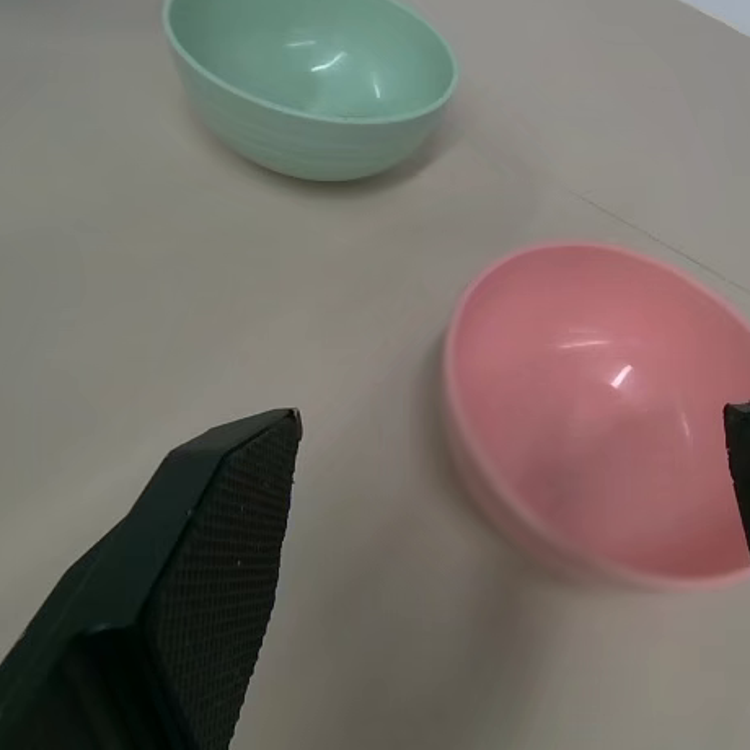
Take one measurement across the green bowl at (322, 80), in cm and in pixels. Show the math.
Actual size ≈ 12.2 cm
Endpoints: (163, 16), (434, 125)
Size in the image = √((434 − 163)² + (125 − 16)²) = 292 px
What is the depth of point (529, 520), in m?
0.188
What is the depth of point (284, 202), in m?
0.294
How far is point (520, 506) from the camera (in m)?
0.189
